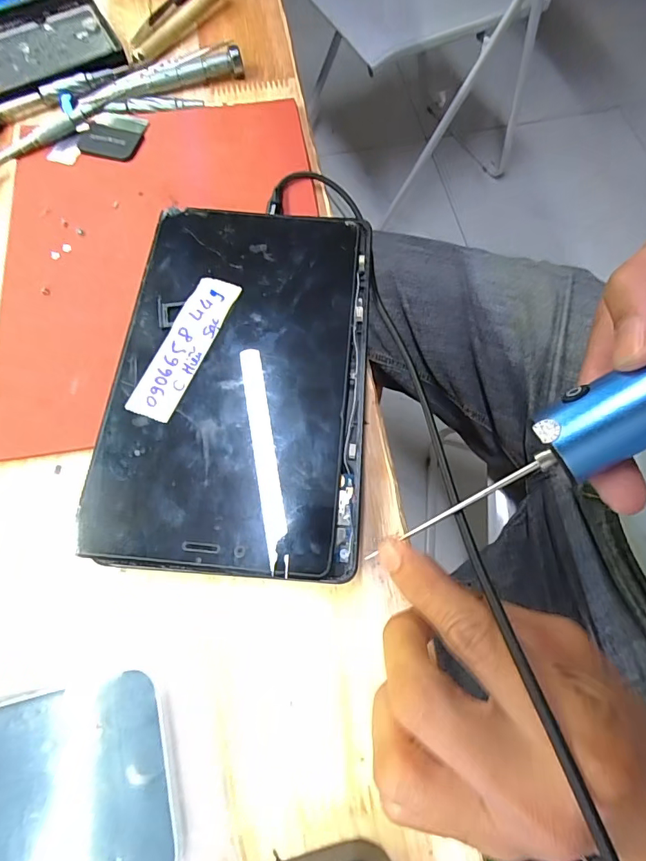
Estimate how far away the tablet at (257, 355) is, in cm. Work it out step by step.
Endpoints: (227, 212), (229, 575)
Actual size: about 19.0 cm
Size in the image = sqrt((229 - 227)^2 + (575 - 212)^2) = 363 px
Focal length: about 440 px
Depth = focal length * actual size / size in the image = 440 * 19.0 / 363 = 23.0 cm
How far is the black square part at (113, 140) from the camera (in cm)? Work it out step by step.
Endpoints: (77, 137), (144, 137)
Actual size: about 4.5 cm
Size in the image = 144 - 77 = 67 px
Depth = focal length * actual size / size in the image = 440 * 4.5 / 67 = 29.6 cm
